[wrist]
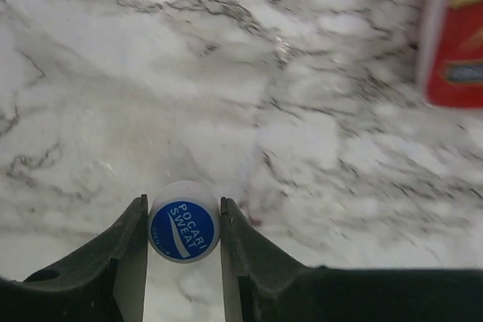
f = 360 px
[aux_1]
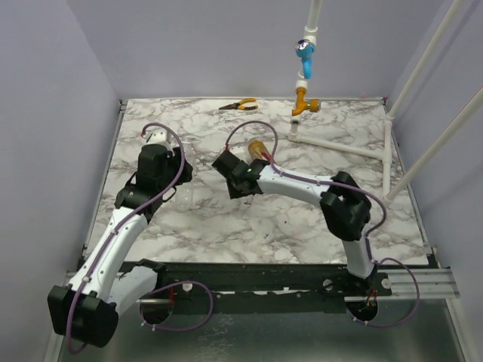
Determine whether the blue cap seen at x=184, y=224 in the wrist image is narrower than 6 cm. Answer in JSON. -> {"answer": true}
